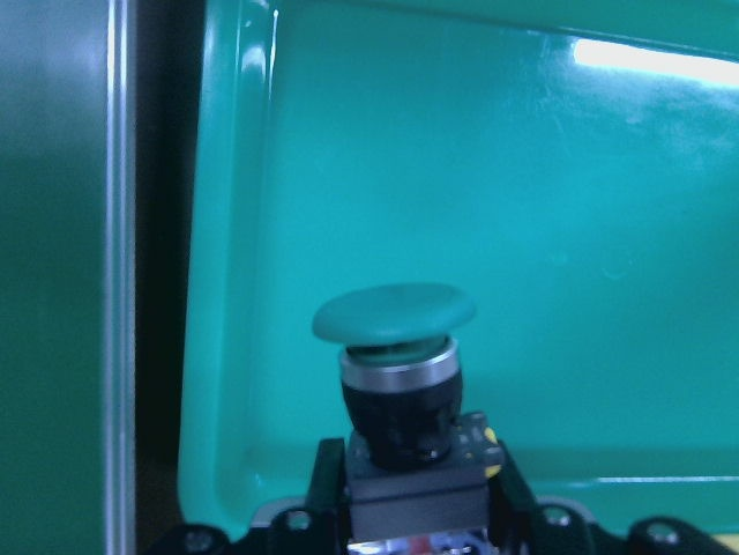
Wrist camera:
[request] How far does the camera sit from the spot at column 463, row 46 in cm?
[reply] 24.5
[request] How much is the distance from the spot at column 157, row 161 to the spot at column 420, row 450 in cm?
[reply] 16.4
[request] what is distance of the spot at column 468, row 497 to the camera
Answer in cm.
[reply] 12.4
[request] How much more distant than the spot at column 420, row 450 is the spot at column 157, row 161 in cm?
[reply] 9.6
[request] Does the spot at column 532, row 266 lie farther from the camera than the spot at column 8, row 49? Reply YES or NO.
[reply] YES
[request] 40 cm — is the spot at column 280, row 442 closer than that to the camera? Reply YES or NO.
[reply] YES
[request] How far is the spot at column 463, row 46 located from the spot at column 468, row 497 in cm?
[reply] 19.8
